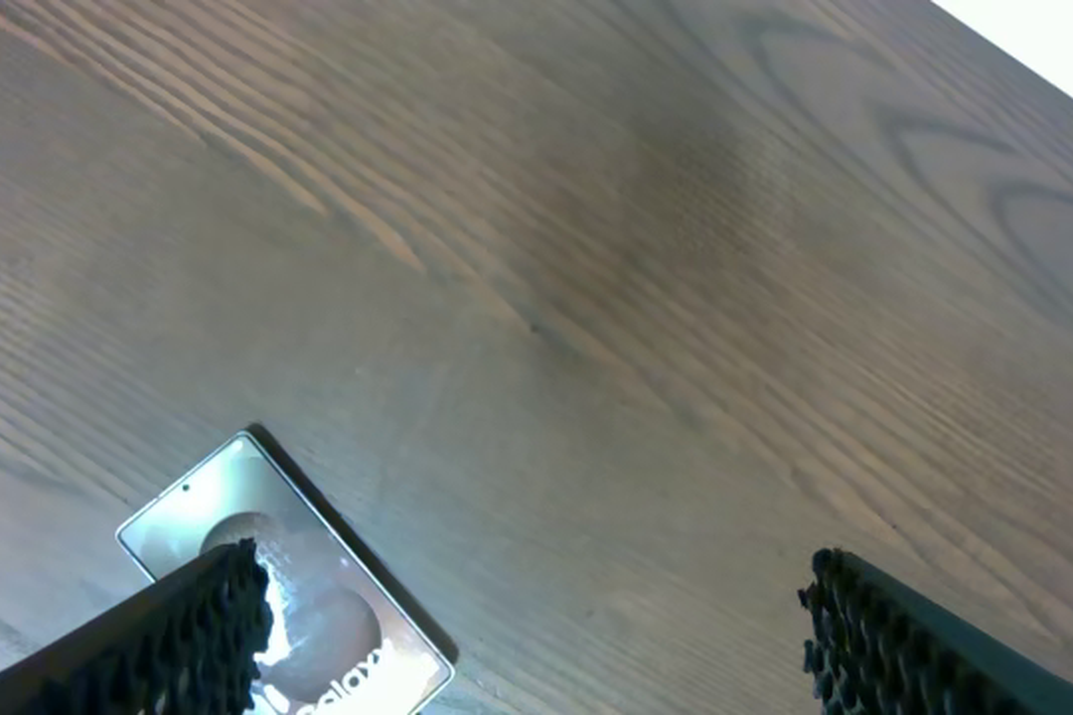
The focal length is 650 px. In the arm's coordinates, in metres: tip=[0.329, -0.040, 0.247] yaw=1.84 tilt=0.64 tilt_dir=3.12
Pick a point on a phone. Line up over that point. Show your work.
Phone: at (350, 662)
Going straight down, the gripper lands at: (448, 492)
Offset right in the picture ≈ -0.046 m
Offset up in the picture ≈ -0.083 m
Picture right, in the arm's axes = (cos(yaw), sin(yaw)) = (cos(1.84), sin(1.84)) = (-0.266, 0.964)
Picture up, in the arm's axes = (-sin(yaw), cos(yaw)) = (-0.964, -0.266)
Move = offset right × picture right + offset up × picture up = -0.046 × (-0.266, 0.964) + (-0.083) × (-0.964, -0.266) = (0.092, -0.022) m
Goal = tip + move = (0.329, -0.040) + (0.092, -0.022) = (0.421, -0.062) m
Length of the move = √(0.092² + (-0.022)²) = 0.095 m
Lined up already (within 0.02 m)? 0.095 ≥ 0.02, so no
